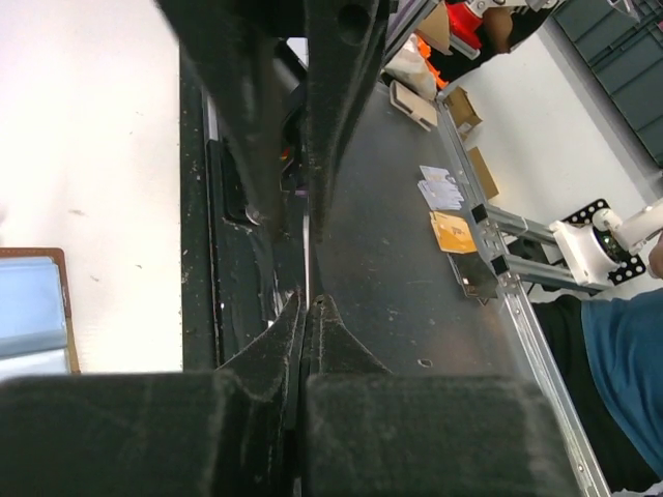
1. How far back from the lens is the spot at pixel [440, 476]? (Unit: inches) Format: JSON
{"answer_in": 1.1}
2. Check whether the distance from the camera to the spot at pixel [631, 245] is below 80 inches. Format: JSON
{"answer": true}
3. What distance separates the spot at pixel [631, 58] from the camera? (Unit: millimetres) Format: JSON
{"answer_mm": 1934}
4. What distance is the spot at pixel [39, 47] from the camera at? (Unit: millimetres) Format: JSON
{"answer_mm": 393}
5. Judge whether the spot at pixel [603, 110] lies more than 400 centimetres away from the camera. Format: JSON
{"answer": false}
